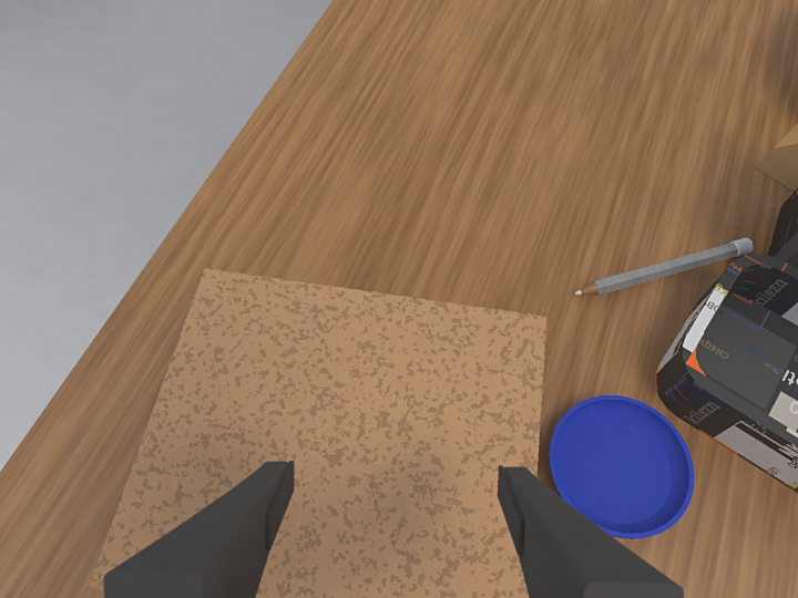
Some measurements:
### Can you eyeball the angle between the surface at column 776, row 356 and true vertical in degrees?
90

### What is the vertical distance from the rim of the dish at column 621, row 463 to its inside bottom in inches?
0.3

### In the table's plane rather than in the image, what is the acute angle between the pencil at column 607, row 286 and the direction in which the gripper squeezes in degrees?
18

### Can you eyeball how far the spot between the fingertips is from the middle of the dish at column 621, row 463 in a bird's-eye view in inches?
3.5

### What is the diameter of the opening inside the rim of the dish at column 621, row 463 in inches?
2.1

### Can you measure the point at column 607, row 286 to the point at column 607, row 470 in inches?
3.3

